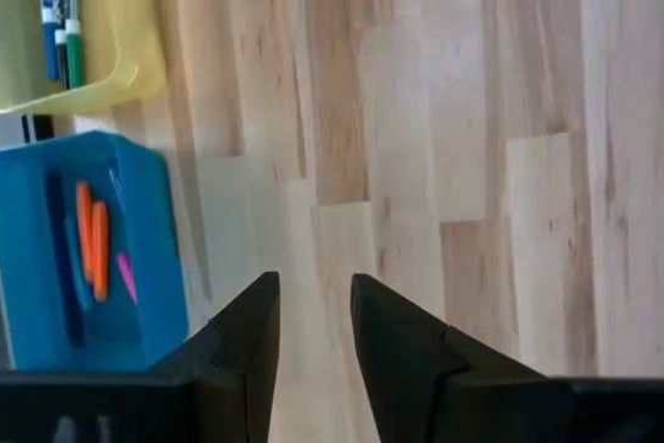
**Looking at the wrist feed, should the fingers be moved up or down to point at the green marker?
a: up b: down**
a

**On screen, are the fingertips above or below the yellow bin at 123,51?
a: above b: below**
b

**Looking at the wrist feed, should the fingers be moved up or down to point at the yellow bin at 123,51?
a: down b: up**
b

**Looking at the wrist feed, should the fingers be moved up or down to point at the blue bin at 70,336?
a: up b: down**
b

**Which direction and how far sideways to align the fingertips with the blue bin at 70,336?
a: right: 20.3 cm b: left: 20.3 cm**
b

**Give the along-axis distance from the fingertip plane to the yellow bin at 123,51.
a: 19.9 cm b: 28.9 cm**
a

